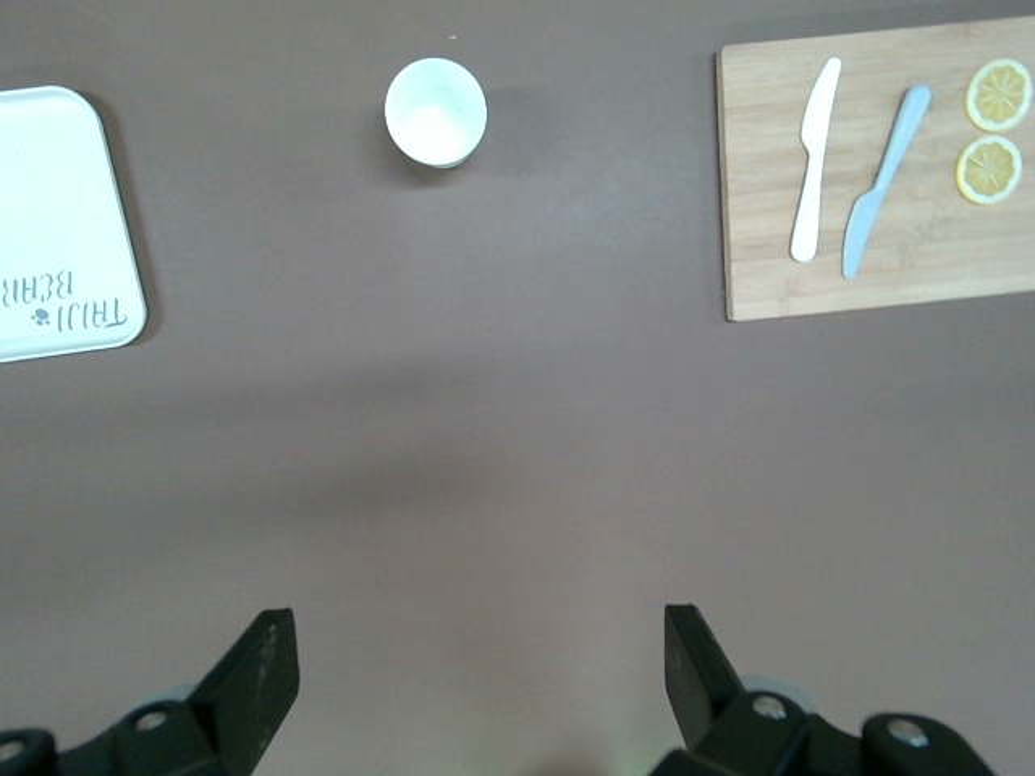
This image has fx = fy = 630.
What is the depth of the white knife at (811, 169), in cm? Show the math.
Physical span ≈ 16.9 cm
Edge pixels: (799, 261), (825, 65)
Span in pixels = √((825 − 799)² + (261 − 65)²) = 198 px
Distance from the camera = focal length × physical span ÷ span in pixels = 630 × 16.9 ÷ 198 = 53.8 cm
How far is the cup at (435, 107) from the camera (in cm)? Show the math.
Physical span ≈ 7.7 cm
Edge pixels: (435, 59), (435, 167)
Span in pixels = 167 − 59 = 108 px
Distance from the camera = focal length × physical span ÷ span in pixels = 630 × 7.7 ÷ 108 = 44.9 cm
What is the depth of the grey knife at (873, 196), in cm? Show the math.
Physical span ≈ 16.9 cm
Edge pixels: (843, 267), (921, 85)
Span in pixels = √((921 − 843)² + (267 − 85)²) = 198 px
Distance from the camera = focal length × physical span ÷ span in pixels = 630 × 16.9 ÷ 198 = 53.8 cm
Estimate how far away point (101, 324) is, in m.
0.56
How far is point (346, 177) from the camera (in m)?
0.55
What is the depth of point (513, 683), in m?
0.65
